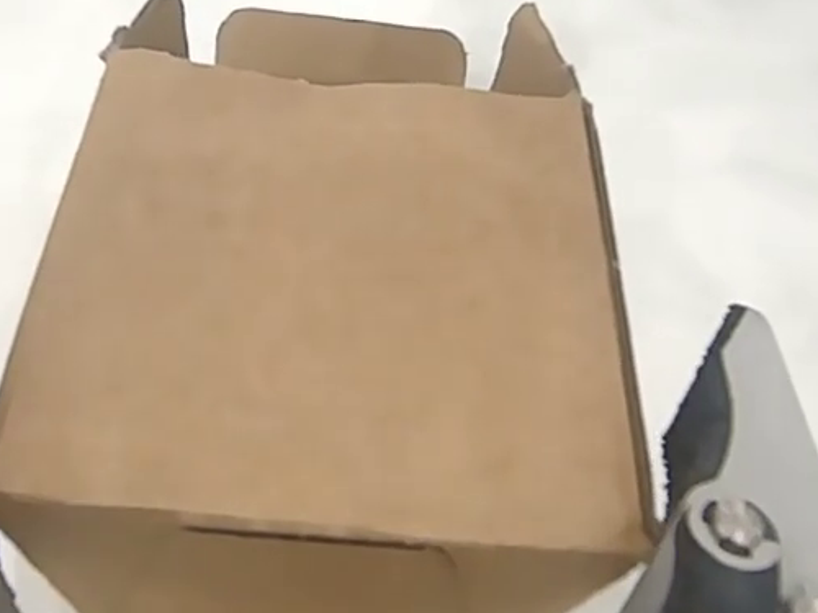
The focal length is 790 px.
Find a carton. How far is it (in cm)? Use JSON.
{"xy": [310, 314], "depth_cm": 10.6}
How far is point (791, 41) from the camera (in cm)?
27.4
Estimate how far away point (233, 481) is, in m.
0.093
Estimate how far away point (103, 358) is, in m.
0.100
